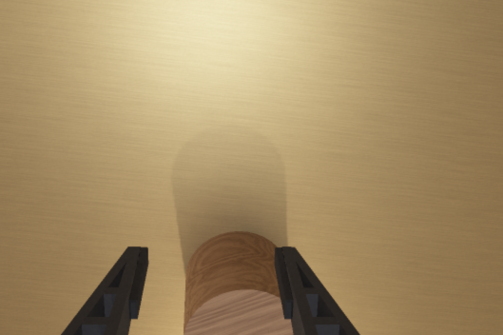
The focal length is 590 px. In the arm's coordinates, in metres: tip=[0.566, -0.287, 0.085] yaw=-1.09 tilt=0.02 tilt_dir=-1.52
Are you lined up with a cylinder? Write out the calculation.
Cylinder: at (234, 295)
Spot straight below the gripper: (208, 161)
Error right in the picture: about 0.008 m
Error up in the picture: about -0.034 m
Picture right, in the arm's axes = (cos(yaw), sin(yaw)) = (cos(-1.09), sin(-1.09)) = (0.462, -0.887)
Picture up, in the arm's axes = (-sin(yaw), cos(yaw)) = (0.887, 0.462)
Move = error right * picture right + error up * picture up = 0.008 * (0.462, -0.887) + (-0.034) * (0.887, 0.462) = (-0.026, -0.023) m
Target = tip + move = (0.566, -0.287) + (-0.026, -0.023) = (0.540, -0.310) m
Length of the move = sqrt((-0.026)^2 + (-0.023)^2) = 0.035 m
Lined up (within 0.02 m)? 0.035 >= 0.02, so no
